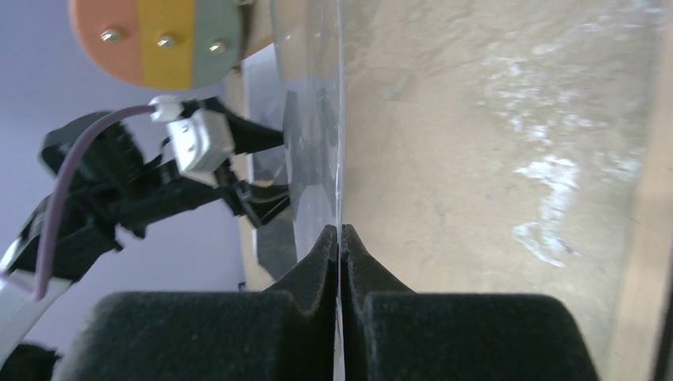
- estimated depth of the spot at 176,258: 32 in
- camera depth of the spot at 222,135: 12 in
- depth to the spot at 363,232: 14 in
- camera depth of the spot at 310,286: 3 in
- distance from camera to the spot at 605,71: 6 in
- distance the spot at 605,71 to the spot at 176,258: 34 in
